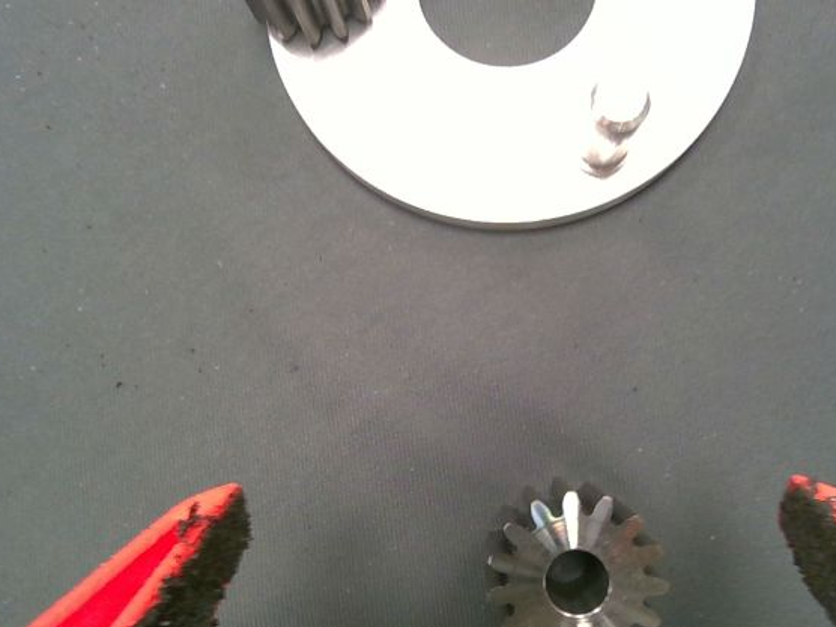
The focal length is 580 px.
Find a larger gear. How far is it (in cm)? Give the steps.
Pixel: (576, 587)
Edges: (507, 582), (666, 582)
Size in the image = 666 − 507 = 159 px
Physical size ≈ 3.7 cm
Distance = focal length × physical size / size in the image = 580 × 3.7 / 159 = 13.5 cm
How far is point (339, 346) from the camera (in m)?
0.16
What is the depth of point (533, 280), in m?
0.16
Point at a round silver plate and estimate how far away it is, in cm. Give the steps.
Pixel: (474, 143)
Edges: (299, 113), (714, 113)
Size in the image = 714 − 299 = 415 px
Physical size ≈ 11.7 cm
Distance = focal length × physical size / size in the image = 580 × 11.7 / 415 = 16.4 cm
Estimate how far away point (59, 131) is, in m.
0.17
